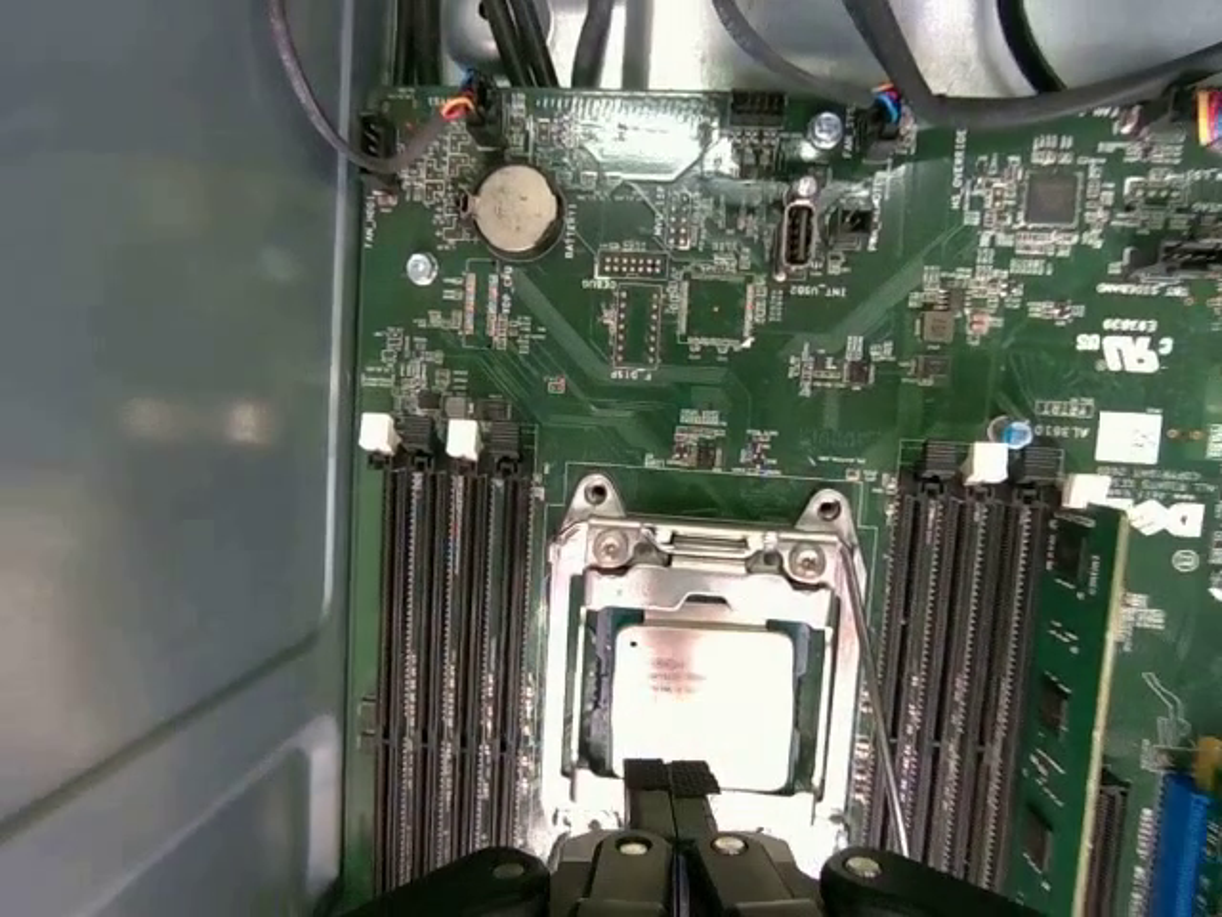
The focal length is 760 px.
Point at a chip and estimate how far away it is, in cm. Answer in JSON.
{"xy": [1051, 205], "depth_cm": 17.0}
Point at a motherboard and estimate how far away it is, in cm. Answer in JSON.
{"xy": [732, 373], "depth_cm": 18.0}
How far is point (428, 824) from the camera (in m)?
0.197
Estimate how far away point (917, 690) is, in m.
0.180
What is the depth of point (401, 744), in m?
0.195
